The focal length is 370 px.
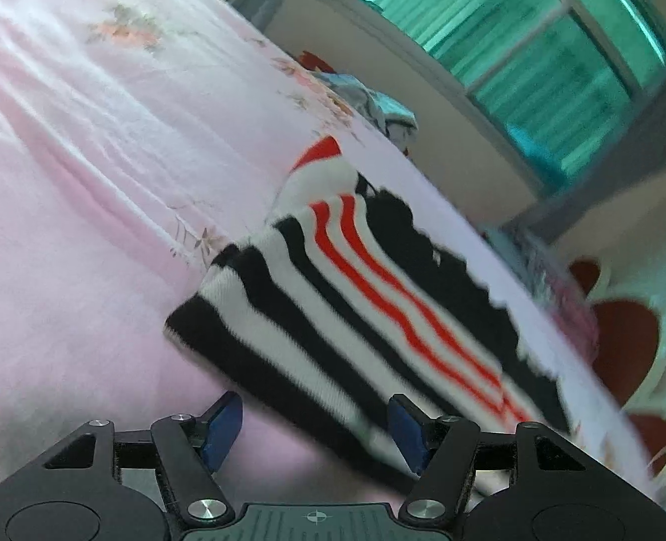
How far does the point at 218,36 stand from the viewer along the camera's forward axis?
35.6 centimetres

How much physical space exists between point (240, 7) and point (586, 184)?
1955 mm

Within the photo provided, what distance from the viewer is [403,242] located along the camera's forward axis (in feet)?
0.957

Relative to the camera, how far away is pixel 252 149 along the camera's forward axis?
0.240m

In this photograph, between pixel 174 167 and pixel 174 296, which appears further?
pixel 174 167

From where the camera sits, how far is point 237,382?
0.131 m

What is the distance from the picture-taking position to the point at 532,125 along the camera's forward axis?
7.451 feet

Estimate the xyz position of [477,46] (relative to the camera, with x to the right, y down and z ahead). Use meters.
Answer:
(1.209, -1.915, 2.560)

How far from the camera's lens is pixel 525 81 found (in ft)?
6.934

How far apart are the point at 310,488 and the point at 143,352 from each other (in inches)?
3.29

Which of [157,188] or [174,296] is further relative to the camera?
[157,188]

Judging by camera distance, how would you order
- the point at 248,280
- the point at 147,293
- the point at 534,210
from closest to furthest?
the point at 147,293
the point at 248,280
the point at 534,210

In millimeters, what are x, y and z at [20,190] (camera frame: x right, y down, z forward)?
(-125, -37, 109)

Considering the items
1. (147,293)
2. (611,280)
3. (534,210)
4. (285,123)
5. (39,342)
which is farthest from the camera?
(534,210)

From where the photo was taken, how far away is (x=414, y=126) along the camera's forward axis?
1473 mm

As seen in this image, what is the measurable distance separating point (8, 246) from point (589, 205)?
227.6 cm

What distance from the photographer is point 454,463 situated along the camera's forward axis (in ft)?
0.240

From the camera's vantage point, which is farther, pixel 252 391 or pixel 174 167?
pixel 174 167

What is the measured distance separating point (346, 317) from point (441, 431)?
0.348ft

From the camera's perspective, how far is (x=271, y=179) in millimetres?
232

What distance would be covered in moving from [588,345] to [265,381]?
1.421 meters

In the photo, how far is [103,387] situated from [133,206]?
0.084 m

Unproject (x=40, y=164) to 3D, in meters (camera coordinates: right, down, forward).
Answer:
(-0.128, -0.052, 0.123)
